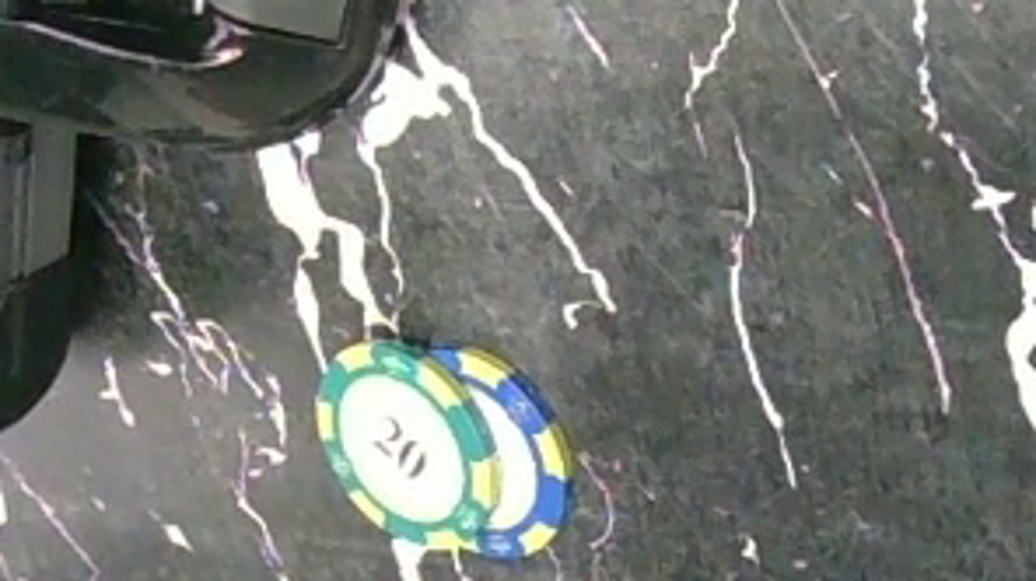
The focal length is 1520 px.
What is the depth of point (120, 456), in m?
0.331
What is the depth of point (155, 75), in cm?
22.2
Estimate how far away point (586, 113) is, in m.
0.221
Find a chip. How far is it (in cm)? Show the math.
Location: (400, 425)
Opposite edges: (370, 343), (446, 546)
Span in pixels = √((446 − 370)² + (546 − 343)²) = 217 px
Physical span ≈ 3.9 cm
Depth = focal length × physical span ÷ span in pixels = 1520 × 3.9 ÷ 217 = 27.3 cm
